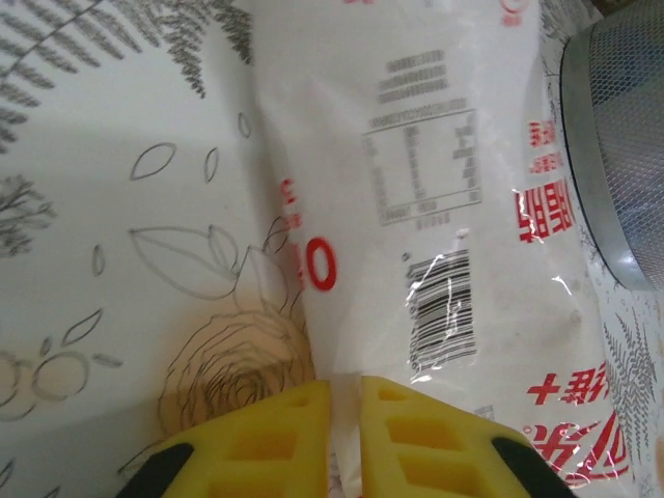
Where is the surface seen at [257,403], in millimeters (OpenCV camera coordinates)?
(-15, 30, 78)

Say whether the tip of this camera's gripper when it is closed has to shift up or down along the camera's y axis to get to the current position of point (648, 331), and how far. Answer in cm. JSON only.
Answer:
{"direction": "down", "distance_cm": 3.4}

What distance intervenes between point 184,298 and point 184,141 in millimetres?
36

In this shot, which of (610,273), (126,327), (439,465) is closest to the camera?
(439,465)

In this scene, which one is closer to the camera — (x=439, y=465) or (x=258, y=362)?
(x=439, y=465)

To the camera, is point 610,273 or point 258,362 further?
point 610,273

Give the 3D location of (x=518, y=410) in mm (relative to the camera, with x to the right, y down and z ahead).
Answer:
(46, 41, 101)

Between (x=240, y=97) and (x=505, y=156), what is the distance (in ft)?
0.221

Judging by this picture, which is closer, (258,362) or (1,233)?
(1,233)

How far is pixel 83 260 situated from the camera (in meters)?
0.077

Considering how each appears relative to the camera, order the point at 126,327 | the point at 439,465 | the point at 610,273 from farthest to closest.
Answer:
the point at 610,273, the point at 126,327, the point at 439,465

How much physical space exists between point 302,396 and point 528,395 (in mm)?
59

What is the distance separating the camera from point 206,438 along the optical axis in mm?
66

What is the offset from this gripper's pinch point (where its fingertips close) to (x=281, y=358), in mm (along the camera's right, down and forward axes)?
(-15, -7, 9)

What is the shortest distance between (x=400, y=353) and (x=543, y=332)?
0.035 metres

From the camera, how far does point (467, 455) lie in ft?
0.198

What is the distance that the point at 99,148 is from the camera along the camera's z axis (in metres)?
0.081

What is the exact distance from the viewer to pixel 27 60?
2.98 inches

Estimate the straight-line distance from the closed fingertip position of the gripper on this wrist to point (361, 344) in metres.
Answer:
0.013

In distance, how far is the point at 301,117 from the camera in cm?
9.0

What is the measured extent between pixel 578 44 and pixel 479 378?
0.287m

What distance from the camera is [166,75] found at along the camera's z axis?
3.67 inches

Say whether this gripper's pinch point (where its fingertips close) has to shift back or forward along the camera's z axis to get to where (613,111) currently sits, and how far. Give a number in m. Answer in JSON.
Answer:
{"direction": "forward", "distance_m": 0.149}

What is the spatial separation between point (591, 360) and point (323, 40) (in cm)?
9.9

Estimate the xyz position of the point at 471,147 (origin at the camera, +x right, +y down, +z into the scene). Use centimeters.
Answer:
(2.9, -2.2, 8.6)

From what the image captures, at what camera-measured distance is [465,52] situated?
0.083 metres

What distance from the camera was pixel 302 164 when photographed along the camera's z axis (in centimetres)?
9.2
